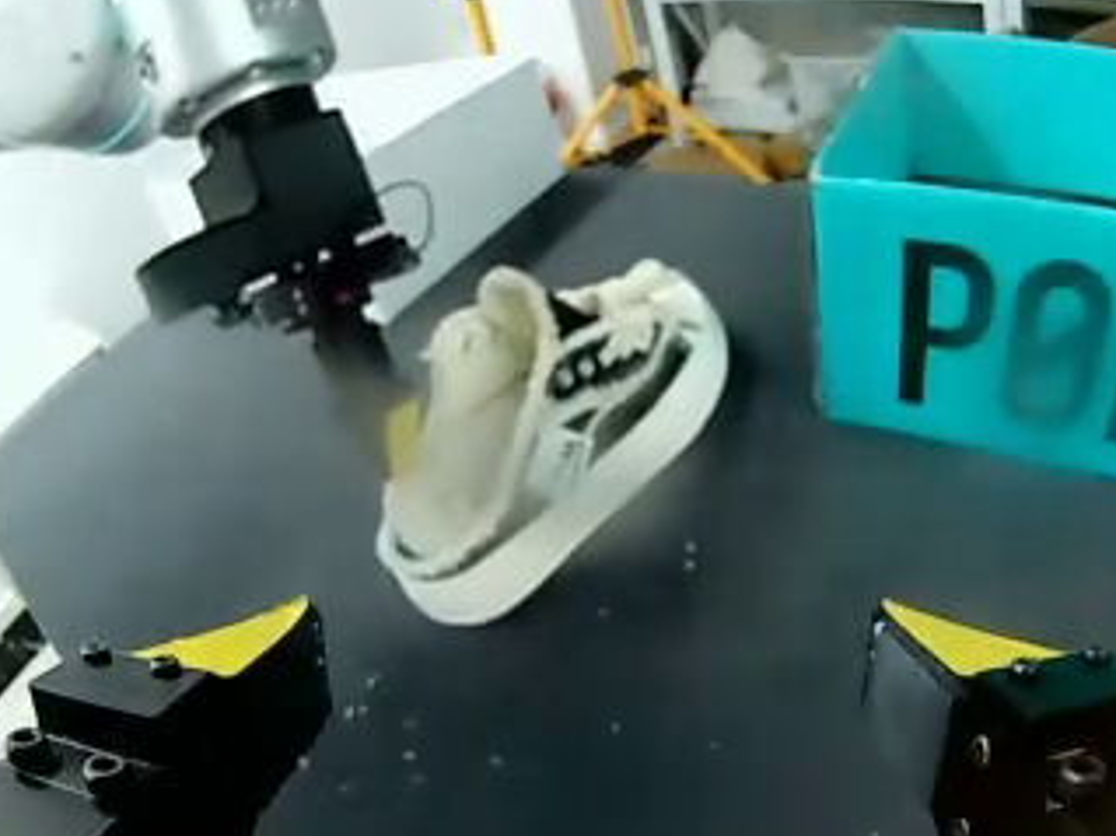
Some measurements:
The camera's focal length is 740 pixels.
Query: Can you estimate how wide the sneaker actually is (millimetres)?
Result: 137 millimetres
Query: how far away is the sneaker from the camera in this shot
Use millimetres.
Result: 367 millimetres
